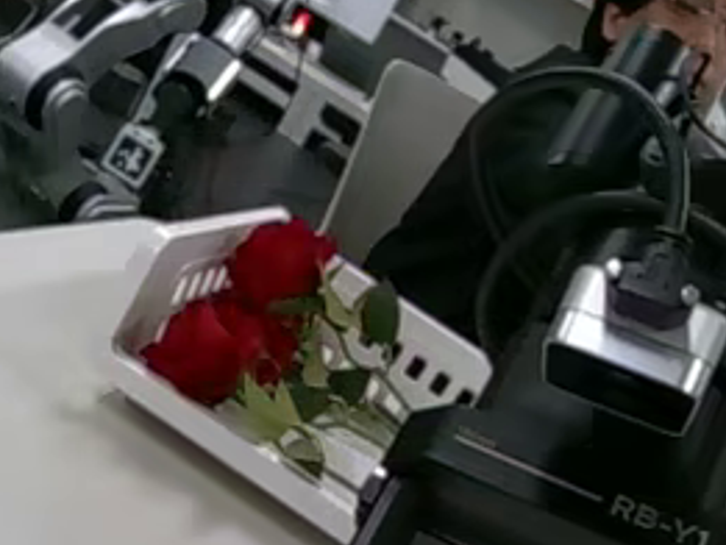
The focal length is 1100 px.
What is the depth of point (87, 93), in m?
2.220
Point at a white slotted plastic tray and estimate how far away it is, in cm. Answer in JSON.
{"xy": [171, 271], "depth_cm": 77.1}
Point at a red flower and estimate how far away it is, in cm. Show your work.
Location: (273, 265)
Edges: (232, 277), (336, 245)
Apparent span = sqrt((336 - 232)^2 + (277 - 245)^2) = 109 px
Actual span ≈ 8.6 cm
Depth = focal length * actual span / apparent span = 1100 * 8.6 / 109 = 86.8 cm
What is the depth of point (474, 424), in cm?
33.1
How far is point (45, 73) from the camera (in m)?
2.073
